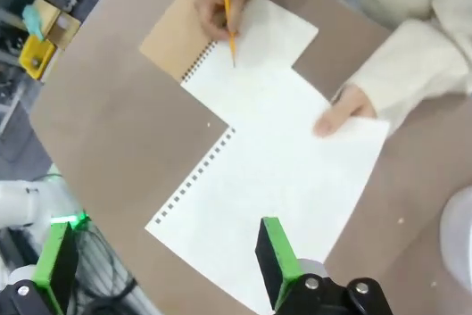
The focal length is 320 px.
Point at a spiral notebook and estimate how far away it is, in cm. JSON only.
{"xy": [268, 167], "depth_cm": 46.8}
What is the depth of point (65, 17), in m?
1.802
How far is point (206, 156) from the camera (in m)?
0.517
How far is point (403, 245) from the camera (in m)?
0.362
